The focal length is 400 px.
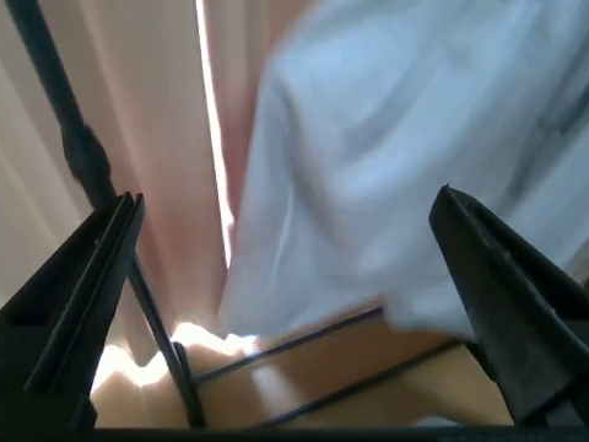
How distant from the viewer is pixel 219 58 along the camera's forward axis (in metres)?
0.48

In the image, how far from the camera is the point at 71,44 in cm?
42.8

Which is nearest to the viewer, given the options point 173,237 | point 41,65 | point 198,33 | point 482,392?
point 41,65

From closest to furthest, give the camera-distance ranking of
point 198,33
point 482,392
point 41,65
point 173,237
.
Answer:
point 41,65, point 198,33, point 173,237, point 482,392

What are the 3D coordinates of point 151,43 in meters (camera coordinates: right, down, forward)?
(-0.166, -0.205, 0.442)

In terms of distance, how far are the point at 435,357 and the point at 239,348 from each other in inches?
20.86

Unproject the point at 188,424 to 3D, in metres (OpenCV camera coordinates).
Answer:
(-0.257, 0.490, 0.930)

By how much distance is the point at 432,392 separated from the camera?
41.54 inches

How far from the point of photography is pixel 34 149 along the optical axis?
46.2 centimetres

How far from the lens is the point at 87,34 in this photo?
0.43 meters

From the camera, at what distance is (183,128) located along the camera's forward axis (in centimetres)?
54.9

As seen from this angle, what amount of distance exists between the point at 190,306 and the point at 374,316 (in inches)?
20.62

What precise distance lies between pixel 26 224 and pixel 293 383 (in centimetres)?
73.9

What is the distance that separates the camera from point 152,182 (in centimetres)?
63.0

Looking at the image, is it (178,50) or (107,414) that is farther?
(107,414)

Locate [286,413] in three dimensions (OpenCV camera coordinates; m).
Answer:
(-0.022, 0.472, 0.973)

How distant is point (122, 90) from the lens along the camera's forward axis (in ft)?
1.60

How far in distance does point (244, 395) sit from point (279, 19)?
0.86 meters

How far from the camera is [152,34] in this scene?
434mm

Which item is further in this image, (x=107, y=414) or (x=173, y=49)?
(x=107, y=414)

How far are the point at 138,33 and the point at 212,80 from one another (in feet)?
0.35

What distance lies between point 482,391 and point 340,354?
368 millimetres

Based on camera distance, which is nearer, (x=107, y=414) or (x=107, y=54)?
(x=107, y=54)
